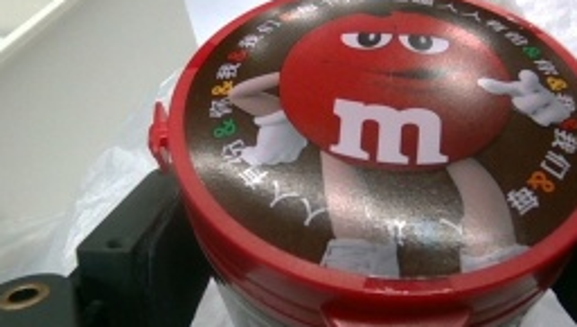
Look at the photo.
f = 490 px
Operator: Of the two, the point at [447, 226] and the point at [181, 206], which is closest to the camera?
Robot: point at [447, 226]
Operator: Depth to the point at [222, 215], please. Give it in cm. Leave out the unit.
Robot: 6.1
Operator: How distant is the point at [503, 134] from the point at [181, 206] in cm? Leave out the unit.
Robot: 5.1
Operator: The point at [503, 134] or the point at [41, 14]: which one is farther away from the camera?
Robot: point at [41, 14]
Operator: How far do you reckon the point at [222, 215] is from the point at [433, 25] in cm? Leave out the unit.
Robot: 5.0
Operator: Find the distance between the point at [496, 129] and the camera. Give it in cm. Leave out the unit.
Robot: 6.8
